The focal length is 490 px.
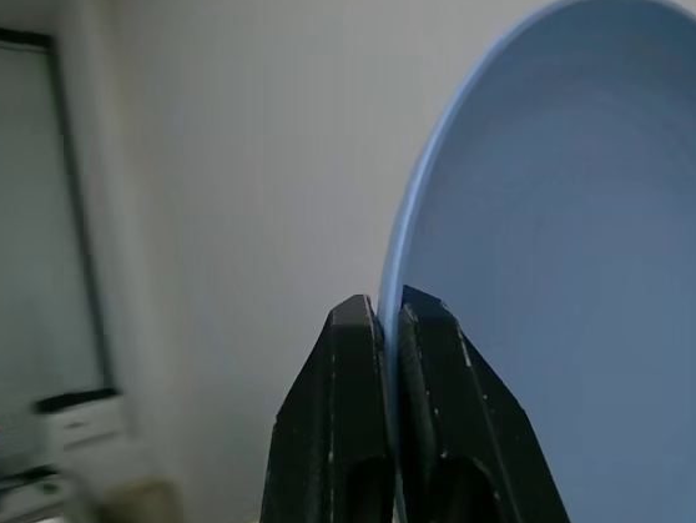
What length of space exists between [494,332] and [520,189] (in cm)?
3.6

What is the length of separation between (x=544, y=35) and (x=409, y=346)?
80 millimetres

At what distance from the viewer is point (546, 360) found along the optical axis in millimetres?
127

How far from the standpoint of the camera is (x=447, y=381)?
0.067 meters

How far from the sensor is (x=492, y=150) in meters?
0.118

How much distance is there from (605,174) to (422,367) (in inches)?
4.02

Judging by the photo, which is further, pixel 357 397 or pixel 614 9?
pixel 614 9

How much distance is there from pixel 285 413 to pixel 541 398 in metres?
0.086

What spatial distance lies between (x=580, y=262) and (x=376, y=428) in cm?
9.6

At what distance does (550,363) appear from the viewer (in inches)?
5.04

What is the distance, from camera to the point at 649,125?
0.484 ft

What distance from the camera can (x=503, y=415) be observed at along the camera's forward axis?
65 mm

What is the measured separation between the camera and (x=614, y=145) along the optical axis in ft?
0.465

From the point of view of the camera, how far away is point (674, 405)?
5.97 inches

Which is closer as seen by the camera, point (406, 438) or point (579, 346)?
point (406, 438)

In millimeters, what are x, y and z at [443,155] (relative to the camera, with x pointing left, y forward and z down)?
(-21, 107, -23)

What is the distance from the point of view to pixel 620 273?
0.143 m

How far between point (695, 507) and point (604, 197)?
0.101m

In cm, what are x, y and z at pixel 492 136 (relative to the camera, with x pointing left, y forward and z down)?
(-3.4, 11.7, -2.9)

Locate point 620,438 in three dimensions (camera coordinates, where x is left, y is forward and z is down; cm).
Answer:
(-7.8, 14.0, 5.1)

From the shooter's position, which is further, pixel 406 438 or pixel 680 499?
pixel 680 499
